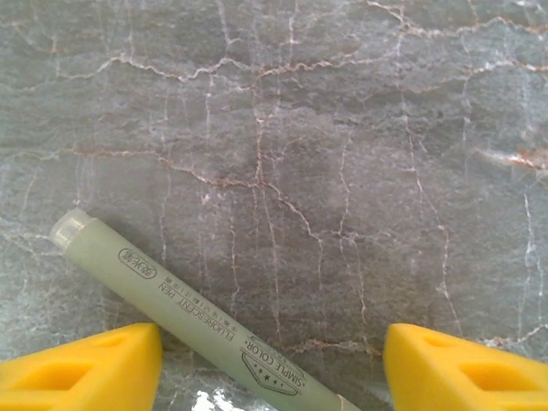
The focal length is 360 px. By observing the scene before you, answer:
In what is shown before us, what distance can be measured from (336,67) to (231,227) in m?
0.05

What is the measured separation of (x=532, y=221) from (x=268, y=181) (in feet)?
0.23

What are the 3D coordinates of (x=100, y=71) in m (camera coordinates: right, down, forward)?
(-0.044, -0.034, 0.091)

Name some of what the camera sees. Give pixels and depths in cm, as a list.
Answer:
- pale green pen [191,311]: 8.5 cm

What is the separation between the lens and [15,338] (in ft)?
0.31

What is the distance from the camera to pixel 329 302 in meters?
0.09

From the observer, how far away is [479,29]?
0.298ft

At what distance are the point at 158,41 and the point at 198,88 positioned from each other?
1.5 cm

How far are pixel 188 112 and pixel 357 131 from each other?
43mm

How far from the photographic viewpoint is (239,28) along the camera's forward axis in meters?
0.09

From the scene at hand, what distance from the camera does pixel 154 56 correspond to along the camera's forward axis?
91mm

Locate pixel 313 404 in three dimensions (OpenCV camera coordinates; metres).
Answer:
(0.010, 0.048, 0.087)

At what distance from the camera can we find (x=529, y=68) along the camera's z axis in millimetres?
91

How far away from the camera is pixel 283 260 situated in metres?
0.09

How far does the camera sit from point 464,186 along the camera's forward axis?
9.3 cm
